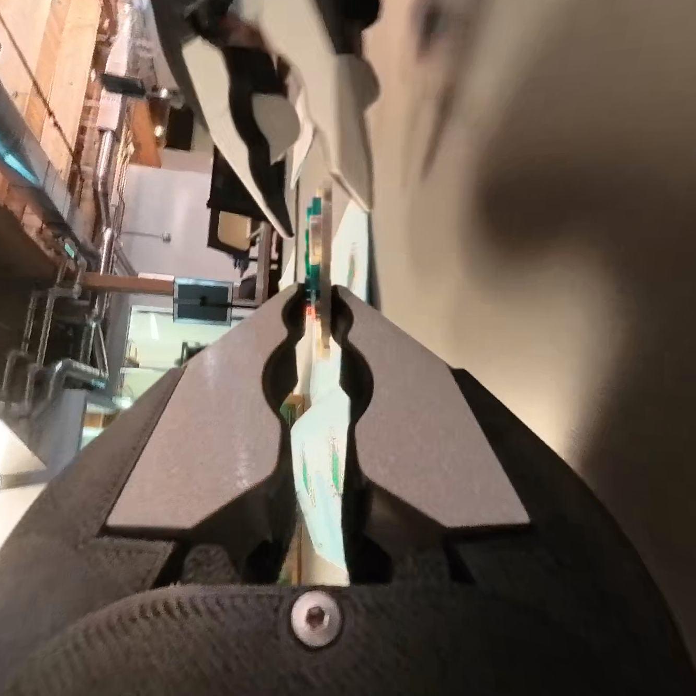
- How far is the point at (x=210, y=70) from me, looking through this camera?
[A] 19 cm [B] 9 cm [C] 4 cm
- A
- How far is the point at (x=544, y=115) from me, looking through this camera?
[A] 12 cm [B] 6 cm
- A
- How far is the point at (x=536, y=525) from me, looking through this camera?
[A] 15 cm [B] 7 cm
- B
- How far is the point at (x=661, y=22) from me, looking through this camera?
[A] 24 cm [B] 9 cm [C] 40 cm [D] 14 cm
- B
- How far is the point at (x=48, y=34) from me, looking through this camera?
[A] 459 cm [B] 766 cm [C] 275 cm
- A
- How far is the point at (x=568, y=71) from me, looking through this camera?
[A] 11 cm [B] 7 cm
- A
